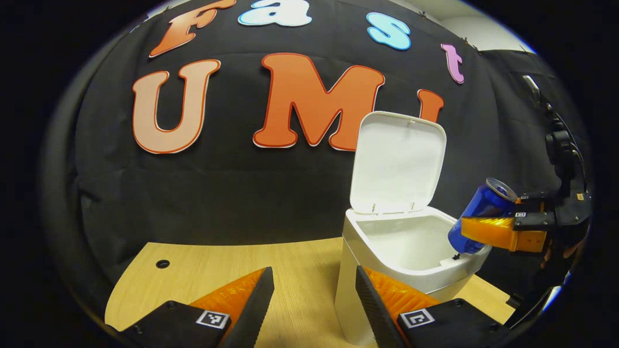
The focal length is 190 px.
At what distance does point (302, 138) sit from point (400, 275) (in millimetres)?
438

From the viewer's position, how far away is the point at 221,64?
0.371m

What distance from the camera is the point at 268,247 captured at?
61.2 cm

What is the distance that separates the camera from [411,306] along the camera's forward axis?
67mm

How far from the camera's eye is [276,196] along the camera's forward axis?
541mm

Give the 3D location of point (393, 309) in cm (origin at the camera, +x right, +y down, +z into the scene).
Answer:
(4.7, 8.3, 6.9)

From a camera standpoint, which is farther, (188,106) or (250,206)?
(250,206)

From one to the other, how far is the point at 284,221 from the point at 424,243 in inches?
16.52

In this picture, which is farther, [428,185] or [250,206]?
[250,206]

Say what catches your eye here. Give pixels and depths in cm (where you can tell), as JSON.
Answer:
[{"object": "wooden table", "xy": [301, 269], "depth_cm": 51.0}, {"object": "can", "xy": [479, 212]}, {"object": "white desktop bin", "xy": [389, 269], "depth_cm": 15.6}]

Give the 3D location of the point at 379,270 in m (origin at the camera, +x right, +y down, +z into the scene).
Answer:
(0.078, 0.119, 0.168)

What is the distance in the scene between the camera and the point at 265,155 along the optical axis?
0.492 meters

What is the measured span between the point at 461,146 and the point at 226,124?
0.978 metres

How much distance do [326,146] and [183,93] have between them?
1.459 feet

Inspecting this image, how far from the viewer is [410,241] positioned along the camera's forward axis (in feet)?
1.166

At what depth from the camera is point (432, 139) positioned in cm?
30.6

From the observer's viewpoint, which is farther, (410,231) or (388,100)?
(388,100)

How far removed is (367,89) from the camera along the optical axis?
19.46 inches
